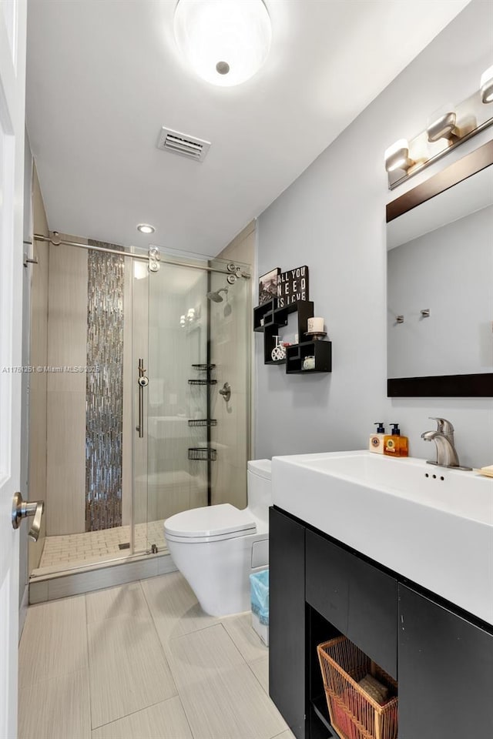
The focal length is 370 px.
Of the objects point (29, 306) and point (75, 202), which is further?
point (75, 202)

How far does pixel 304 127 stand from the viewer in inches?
70.6

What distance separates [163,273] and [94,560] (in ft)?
6.27

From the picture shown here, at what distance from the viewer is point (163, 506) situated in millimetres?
2504

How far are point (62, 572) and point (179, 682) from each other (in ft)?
3.50

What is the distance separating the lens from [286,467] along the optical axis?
1283 mm

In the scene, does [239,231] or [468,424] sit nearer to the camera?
[468,424]

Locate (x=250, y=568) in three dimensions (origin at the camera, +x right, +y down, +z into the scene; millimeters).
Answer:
(22, 1037, 1912)

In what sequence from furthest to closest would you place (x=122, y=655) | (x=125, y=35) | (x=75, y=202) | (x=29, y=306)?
(x=75, y=202)
(x=29, y=306)
(x=122, y=655)
(x=125, y=35)

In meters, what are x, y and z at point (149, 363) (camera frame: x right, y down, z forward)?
(-0.67, -0.04, 2.52)

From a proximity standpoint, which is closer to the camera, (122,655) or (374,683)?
(374,683)

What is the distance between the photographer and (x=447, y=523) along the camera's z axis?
72 centimetres

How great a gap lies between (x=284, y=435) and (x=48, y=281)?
215cm

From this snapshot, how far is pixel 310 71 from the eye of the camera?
1.50m

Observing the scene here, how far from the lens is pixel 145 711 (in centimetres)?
132

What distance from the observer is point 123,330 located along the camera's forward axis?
3166mm

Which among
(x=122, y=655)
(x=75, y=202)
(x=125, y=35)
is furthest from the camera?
(x=75, y=202)

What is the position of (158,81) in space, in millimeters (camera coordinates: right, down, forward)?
(-368, -1203, 1531)

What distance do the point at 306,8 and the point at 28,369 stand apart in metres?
2.02

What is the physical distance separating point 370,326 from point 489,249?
555mm

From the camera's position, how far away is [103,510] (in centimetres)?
304

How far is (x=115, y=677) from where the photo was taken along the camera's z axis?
4.87ft

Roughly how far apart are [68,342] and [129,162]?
5.06 ft
